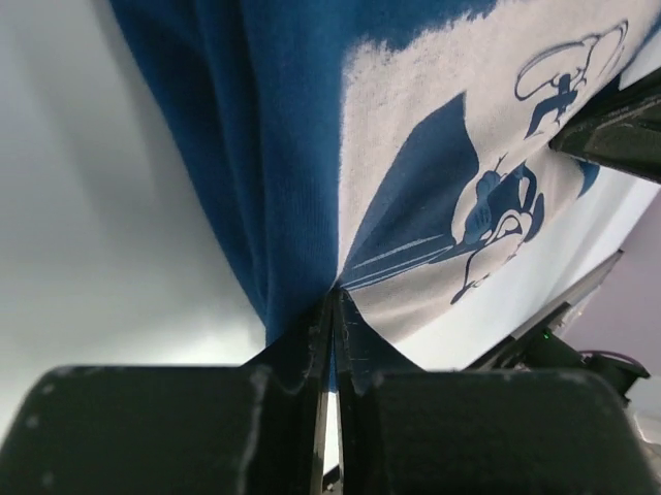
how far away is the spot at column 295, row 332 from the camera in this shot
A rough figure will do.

Somewhere near 100 mm.

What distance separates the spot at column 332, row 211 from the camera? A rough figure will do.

113 mm or so.

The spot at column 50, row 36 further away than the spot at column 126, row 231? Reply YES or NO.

NO.

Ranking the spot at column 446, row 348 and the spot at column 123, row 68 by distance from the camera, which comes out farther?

The spot at column 446, row 348 is farther.

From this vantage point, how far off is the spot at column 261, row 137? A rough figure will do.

Roughly 94 mm from the viewpoint.

